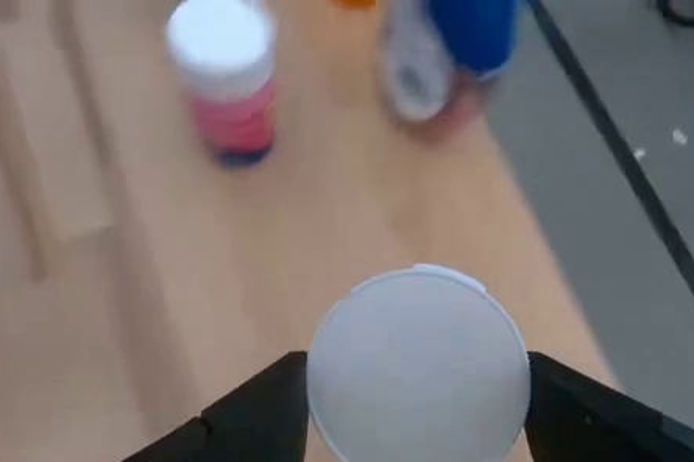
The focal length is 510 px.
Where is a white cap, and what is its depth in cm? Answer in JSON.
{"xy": [418, 380], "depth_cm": 10.0}
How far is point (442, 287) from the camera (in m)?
0.10
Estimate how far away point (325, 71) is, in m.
0.29
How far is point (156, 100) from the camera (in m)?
0.27
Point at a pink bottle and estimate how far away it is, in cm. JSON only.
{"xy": [222, 30], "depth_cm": 19.6}
